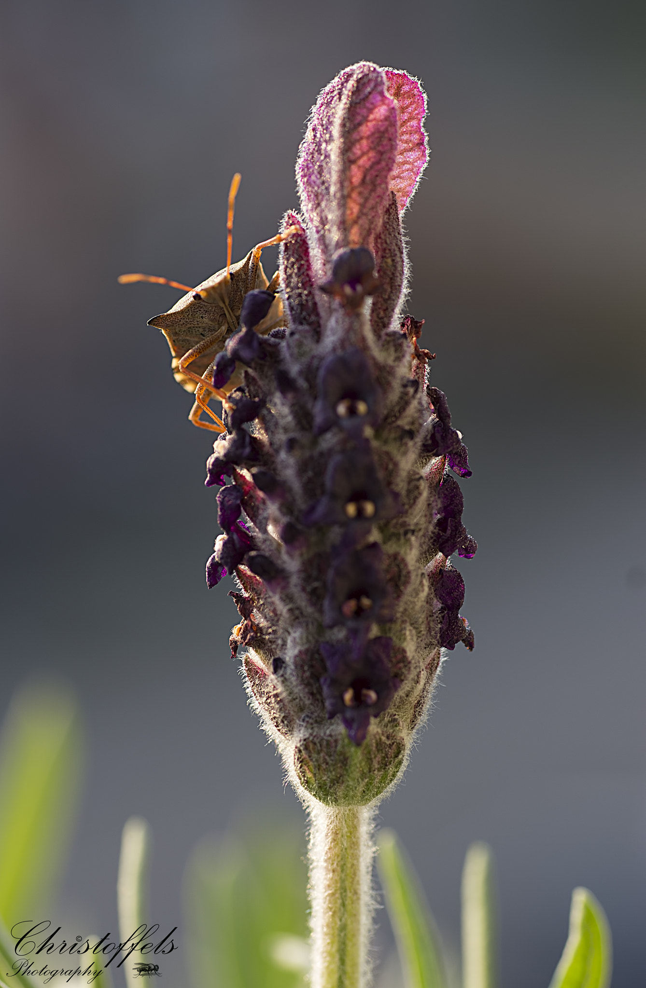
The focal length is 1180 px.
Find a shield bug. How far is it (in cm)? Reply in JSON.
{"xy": [212, 319], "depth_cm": 7.3}
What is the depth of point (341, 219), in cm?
5.5
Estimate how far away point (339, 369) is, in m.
0.05
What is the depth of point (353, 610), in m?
0.05
